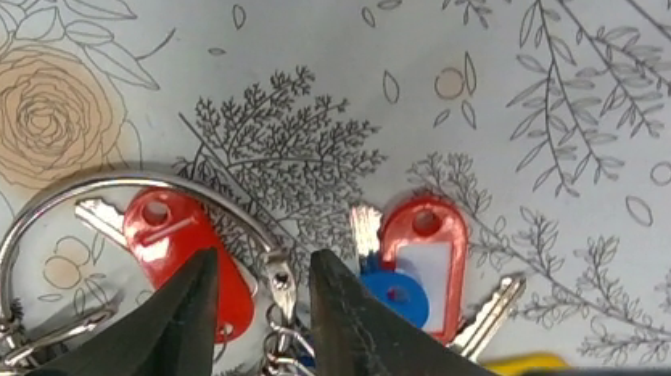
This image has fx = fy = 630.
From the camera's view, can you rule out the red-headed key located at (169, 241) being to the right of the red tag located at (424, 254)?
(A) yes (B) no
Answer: (A)
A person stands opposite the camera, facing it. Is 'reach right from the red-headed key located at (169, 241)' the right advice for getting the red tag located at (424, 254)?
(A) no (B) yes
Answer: (A)
